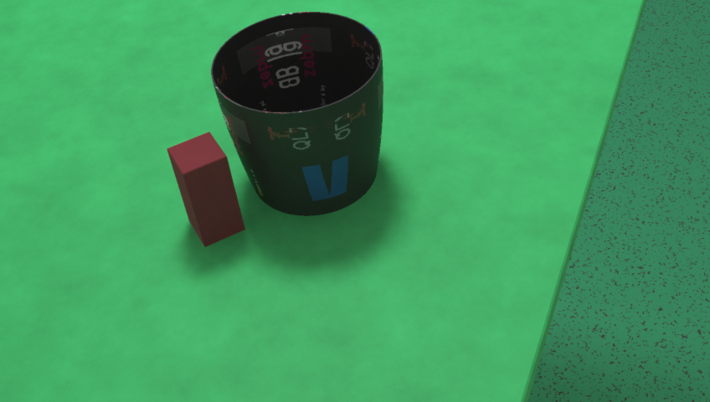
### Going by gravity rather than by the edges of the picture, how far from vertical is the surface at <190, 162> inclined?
approximately 90 deg

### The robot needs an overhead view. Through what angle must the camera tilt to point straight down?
approximately 46 deg

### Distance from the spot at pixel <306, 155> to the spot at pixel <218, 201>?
approximately 10.0 cm

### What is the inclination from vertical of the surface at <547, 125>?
approximately 90 deg

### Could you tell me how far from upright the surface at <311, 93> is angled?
approximately 8 deg

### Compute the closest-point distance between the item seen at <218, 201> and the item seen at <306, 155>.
approximately 1.8 cm

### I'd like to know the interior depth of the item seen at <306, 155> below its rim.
approximately 13.8 cm

